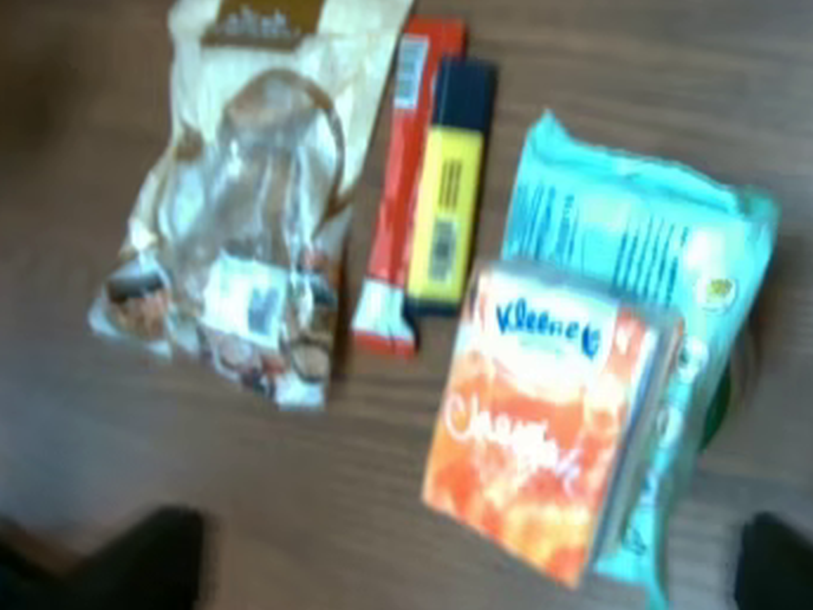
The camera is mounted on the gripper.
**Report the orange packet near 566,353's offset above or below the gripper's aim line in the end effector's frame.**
down by 1.1 in

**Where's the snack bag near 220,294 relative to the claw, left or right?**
left

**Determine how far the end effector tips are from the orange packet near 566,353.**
3.9 in

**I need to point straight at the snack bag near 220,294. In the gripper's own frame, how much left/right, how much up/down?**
left by 5.0 in / down by 3.9 in

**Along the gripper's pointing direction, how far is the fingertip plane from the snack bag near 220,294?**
10.6 in

